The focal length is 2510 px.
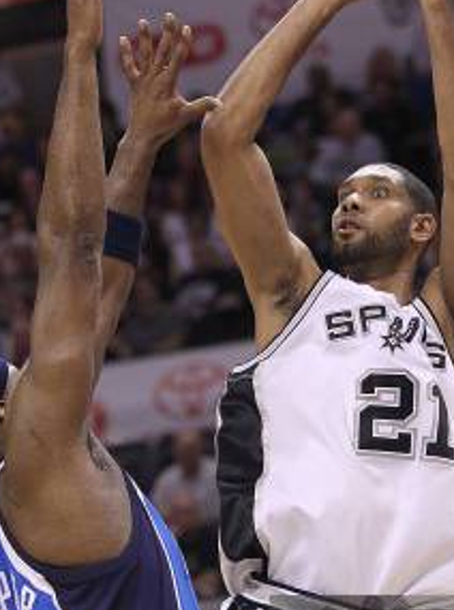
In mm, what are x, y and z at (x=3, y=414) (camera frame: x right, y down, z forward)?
(-490, 239, 5513)

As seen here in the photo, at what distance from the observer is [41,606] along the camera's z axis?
5.40m

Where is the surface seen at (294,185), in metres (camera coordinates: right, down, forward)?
(0.46, -0.81, 17.13)

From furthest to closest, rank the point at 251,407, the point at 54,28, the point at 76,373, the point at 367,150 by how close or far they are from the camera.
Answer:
the point at 54,28
the point at 367,150
the point at 251,407
the point at 76,373

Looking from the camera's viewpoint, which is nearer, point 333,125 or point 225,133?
point 225,133

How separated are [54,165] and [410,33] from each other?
1359 centimetres

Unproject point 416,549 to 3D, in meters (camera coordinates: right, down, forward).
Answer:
(0.45, 0.58, 5.99)

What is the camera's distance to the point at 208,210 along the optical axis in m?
18.0

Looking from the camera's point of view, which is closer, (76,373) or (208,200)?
(76,373)

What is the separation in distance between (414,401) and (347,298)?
33 cm

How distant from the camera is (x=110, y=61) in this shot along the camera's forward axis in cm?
1971

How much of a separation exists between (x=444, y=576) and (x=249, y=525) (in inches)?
19.7

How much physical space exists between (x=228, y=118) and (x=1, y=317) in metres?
11.4

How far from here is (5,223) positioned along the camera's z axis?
1937 cm

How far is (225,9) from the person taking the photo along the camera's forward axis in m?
19.4

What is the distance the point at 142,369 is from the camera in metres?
15.7

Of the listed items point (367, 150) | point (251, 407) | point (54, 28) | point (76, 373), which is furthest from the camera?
point (54, 28)

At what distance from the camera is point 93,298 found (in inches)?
210

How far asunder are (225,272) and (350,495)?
11.0 metres

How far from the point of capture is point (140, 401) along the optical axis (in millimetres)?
15645

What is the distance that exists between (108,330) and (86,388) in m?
0.74

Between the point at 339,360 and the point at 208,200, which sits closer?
the point at 339,360

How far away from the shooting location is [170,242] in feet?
58.2
